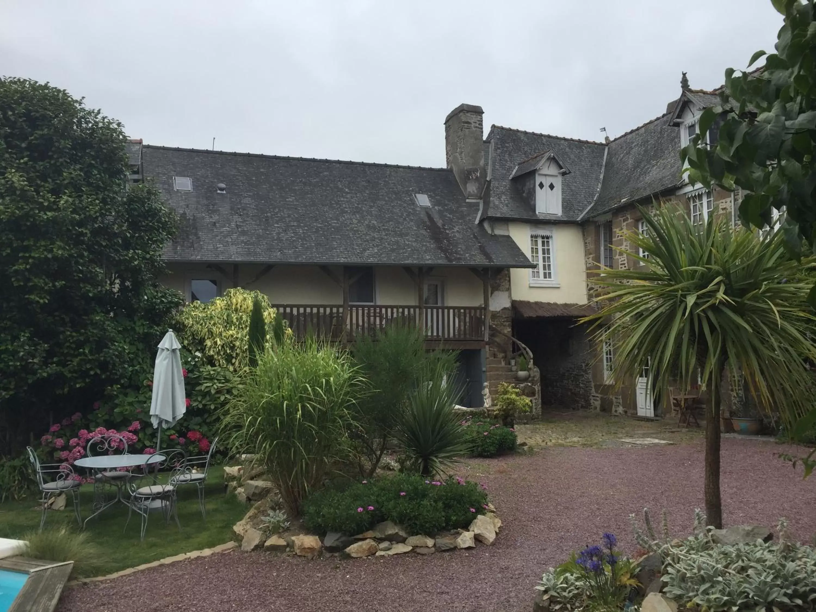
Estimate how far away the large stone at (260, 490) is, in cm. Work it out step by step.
Edges: (242, 486), (273, 486)
Actual size ~ 38.8 cm
Size in pixels = 273 - 242 = 31 px
Focal length ~ 640 px
Depth = focal length * actual size / size in pixels = 640 * 38.8 / 31 = 801.0 cm
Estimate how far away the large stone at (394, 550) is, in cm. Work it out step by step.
Edges: (376, 553), (412, 547)
Actual size ~ 34.5 cm
Size in pixels = sqrt((412 - 376)**2 + (553 - 547)**2) = 36 px
Depth = focal length * actual size / size in pixels = 640 * 34.5 / 36 = 613.3 cm
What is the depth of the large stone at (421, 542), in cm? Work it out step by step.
Edges: (405, 541), (434, 541)
Actual size ~ 27.9 cm
Size in pixels = 434 - 405 = 29 px
Depth = focal length * actual size / size in pixels = 640 * 27.9 / 29 = 615.7 cm
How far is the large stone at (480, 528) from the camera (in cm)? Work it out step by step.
Edges: (471, 522), (495, 537)
Actual size ~ 28.2 cm
Size in pixels = sqrt((495 - 471)**2 + (537 - 522)**2) = 28 px
Depth = focal length * actual size / size in pixels = 640 * 28.2 / 28 = 644.6 cm
